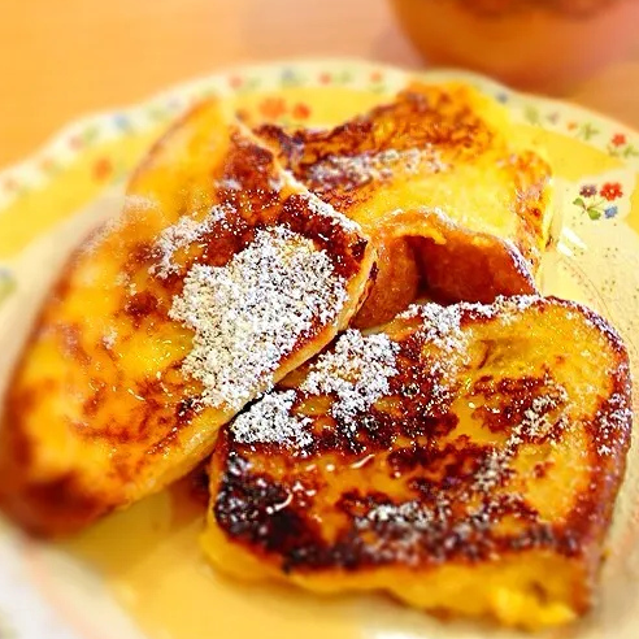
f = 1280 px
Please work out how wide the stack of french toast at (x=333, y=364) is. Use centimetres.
approx. 14.2 centimetres
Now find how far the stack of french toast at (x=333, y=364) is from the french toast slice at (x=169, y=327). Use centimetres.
approx. 4.1 centimetres
